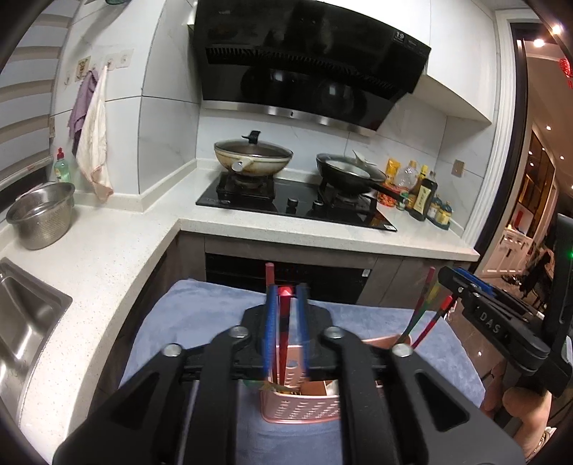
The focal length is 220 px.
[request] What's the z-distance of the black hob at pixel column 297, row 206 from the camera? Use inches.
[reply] 32.6 inches.
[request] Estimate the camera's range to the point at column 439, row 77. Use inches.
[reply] 22.5 inches.
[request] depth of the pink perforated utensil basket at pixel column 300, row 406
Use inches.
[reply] 7.4 inches.
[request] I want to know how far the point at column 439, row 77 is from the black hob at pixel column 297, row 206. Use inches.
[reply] 33.2 inches.
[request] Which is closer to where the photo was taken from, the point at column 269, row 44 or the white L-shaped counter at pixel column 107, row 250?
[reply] The white L-shaped counter at pixel column 107, row 250.
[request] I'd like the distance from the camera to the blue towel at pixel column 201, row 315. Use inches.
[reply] 15.4 inches.
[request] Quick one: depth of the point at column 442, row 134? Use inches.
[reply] 42.4 inches.
